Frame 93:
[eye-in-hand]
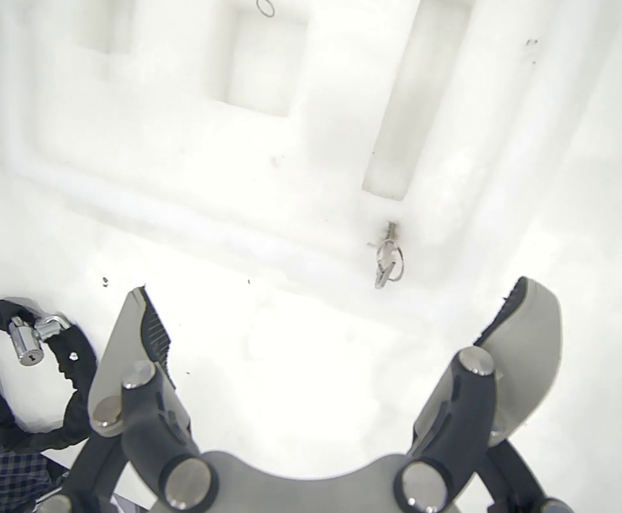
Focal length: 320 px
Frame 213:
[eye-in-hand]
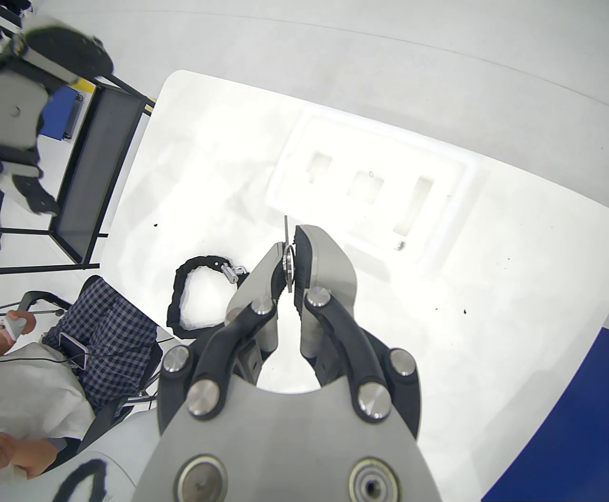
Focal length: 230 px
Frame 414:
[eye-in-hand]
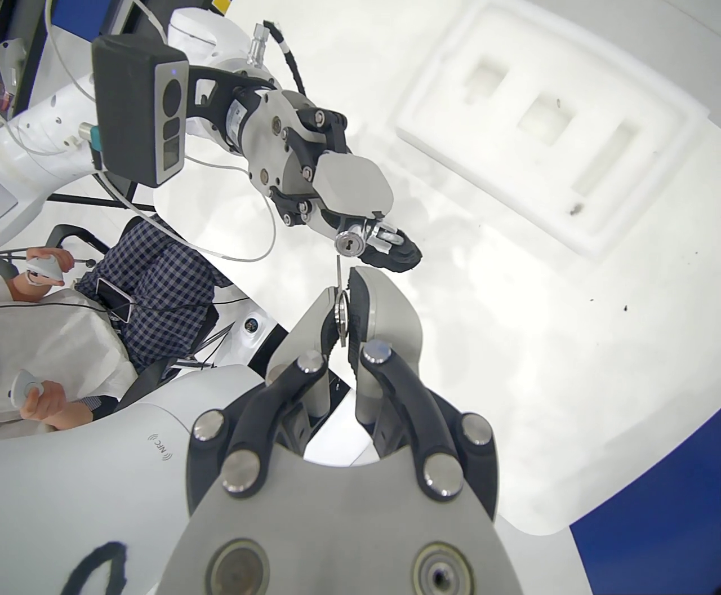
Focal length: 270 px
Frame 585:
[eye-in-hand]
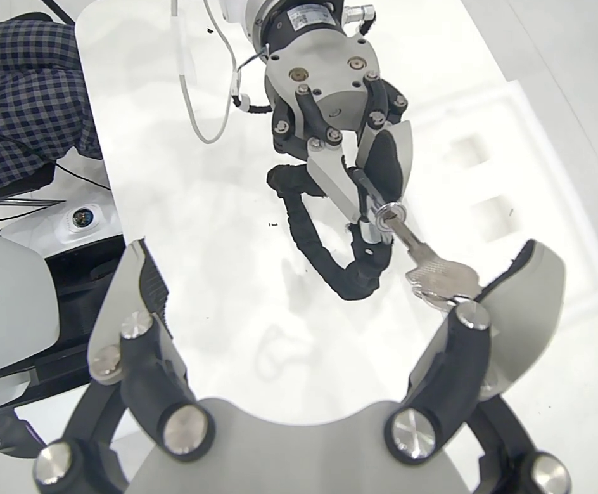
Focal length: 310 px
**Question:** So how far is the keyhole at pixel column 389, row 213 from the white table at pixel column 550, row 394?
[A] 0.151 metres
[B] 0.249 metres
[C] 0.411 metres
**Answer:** C

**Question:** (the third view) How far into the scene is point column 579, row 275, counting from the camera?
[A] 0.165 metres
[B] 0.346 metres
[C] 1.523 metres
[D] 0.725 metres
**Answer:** B

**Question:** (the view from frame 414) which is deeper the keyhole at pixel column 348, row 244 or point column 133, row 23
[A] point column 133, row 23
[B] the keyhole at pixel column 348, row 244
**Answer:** A

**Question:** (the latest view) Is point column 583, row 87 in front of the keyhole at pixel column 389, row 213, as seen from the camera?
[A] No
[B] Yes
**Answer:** A

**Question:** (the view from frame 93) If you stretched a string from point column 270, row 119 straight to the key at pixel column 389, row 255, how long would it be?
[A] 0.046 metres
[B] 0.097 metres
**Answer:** B

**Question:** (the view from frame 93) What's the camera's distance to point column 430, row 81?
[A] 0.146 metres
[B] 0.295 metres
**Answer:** A

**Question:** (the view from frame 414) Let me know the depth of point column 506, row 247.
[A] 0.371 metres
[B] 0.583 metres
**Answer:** A

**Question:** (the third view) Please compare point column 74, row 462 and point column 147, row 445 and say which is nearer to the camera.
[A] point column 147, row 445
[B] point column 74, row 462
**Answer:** B

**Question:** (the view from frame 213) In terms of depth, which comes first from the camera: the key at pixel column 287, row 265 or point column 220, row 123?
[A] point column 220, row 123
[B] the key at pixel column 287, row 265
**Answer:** B

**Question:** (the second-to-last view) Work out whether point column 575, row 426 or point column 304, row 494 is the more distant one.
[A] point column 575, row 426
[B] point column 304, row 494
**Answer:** A

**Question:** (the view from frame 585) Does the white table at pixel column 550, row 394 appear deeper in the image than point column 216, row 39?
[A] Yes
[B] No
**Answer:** B

